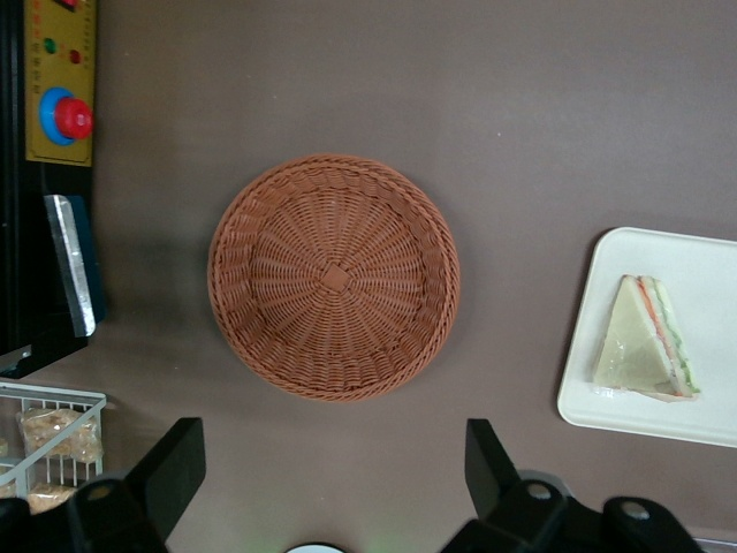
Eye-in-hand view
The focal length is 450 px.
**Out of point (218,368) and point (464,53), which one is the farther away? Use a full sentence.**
Between point (218,368) and point (464,53), the greater distance from the camera belongs to point (218,368).

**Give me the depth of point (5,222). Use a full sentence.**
Measured from the camera, point (5,222) is 418 millimeters away.

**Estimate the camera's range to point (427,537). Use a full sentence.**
The estimated depth of point (427,537) from the camera is 642 millimeters.

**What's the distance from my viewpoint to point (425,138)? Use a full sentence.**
The range from the camera to point (425,138) is 521 millimeters.

